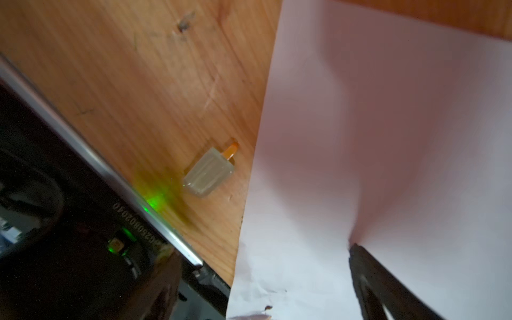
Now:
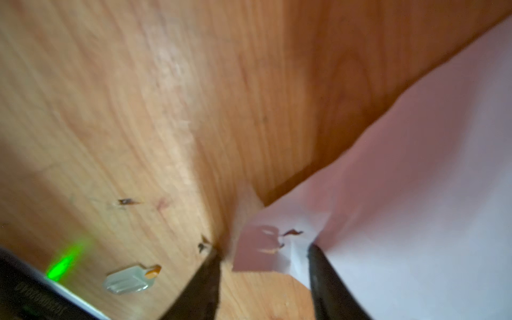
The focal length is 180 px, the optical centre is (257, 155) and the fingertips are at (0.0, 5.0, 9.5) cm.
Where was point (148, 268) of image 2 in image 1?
[224, 149]
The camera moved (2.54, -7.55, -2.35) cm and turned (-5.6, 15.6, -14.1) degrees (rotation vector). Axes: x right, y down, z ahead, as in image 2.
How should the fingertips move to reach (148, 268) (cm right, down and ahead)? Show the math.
In image 1: (224, 149)
Lens distortion: small
With the camera's turn undone = (224, 149) rotated by (5.6, -15.6, 14.1) degrees = (174, 115)
Parallax in y = 115 - 268 = -153 px
Pixels from centre = 115 - 155 = -40 px
Depth = (focal length × move down - pixels from centre × move ahead) / parallax = (180 × (-7.55) - (-40) × (-2.35)) / (-153) = (-1359 - 94) / (-153) = -1453 / (-153) = 9.5 cm
Right of the camera ≈ -5.8 cm
Down from the camera ≈ 5.6 cm
From the fingertips = (right, down, depth) - fingertips = (-5.8, 5.6, 9.5) - (0.0, 5.0, 9.5) = (-5.8, 0.6, 0.0) cm
Would the fingertips close on that exact spot? no
